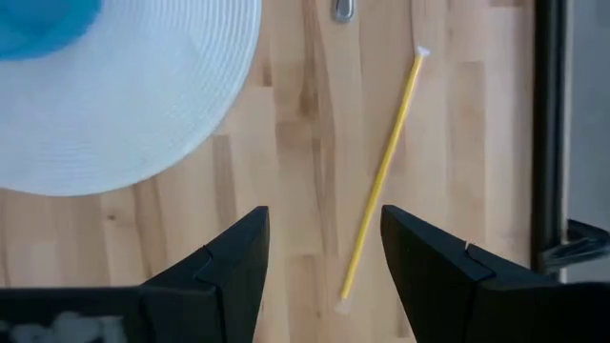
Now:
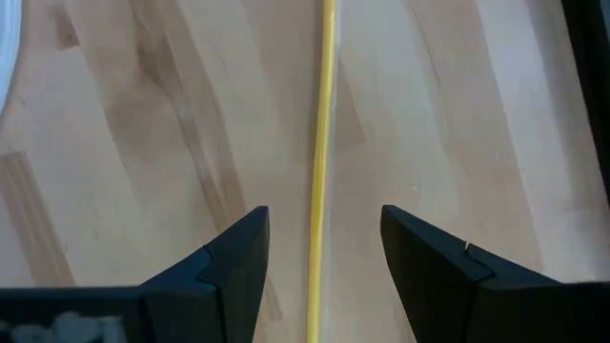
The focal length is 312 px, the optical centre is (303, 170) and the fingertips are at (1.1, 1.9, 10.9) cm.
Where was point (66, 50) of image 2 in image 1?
[264, 87]
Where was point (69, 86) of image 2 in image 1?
[261, 106]
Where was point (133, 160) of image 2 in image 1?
[284, 155]
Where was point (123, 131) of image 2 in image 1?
[283, 139]
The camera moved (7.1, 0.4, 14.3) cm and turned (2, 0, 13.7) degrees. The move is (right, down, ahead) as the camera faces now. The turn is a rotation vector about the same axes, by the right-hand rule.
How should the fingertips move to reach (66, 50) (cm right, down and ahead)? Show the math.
In image 1: (264, 87)
Lens distortion: small
Without the rotation = (264, 87) rotated by (-2, 0, -13.7) degrees = (247, 110)
Parallax in x = 247 − 66 = 181 px
Pixels from centre = 247 − 303 = -56 px
Depth = (focal length × move right − pixels from centre × move ahead) ÷ parallax = (312 × 7.1 − (-56) × 14.3) ÷ 181 = (2215.2 − (-800.8)) ÷ 181 = 3016 ÷ 181 = 16.7 cm
Right of the camera ≈ -12.9 cm
Down from the camera ≈ -6.5 cm
Offset = (right, down, depth) − fingertips = (-12.9, -6.5, 16.7) − (1.1, 1.9, 10.9) = (-14.0, -8.4, 5.8) cm
Between the fingers? no
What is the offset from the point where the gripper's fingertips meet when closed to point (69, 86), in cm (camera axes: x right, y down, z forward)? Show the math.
In image 1: (261, 106)
Lens distortion: small
Without the rotation = (261, 106) rotated by (-2, 0, -13.7) degrees = (249, 129)
Parallax in x = 249 − 69 = 180 px
Pixels from centre = 249 − 303 = -54 px
Depth = (focal length × move right − pixels from centre × move ahead) ÷ parallax = (312 × 7.1 − (-54) × 14.3) ÷ 180 = (2215.2 − (-772.2)) ÷ 180 = 2987.4 ÷ 180 = 16.6 cm
Right of the camera ≈ -12.6 cm
Down from the camera ≈ -4.5 cm
Offset = (right, down, depth) − fingertips = (-12.6, -4.5, 16.6) − (1.1, 1.9, 10.9) = (-13.7, -6.4, 5.7) cm
Between the fingers? no
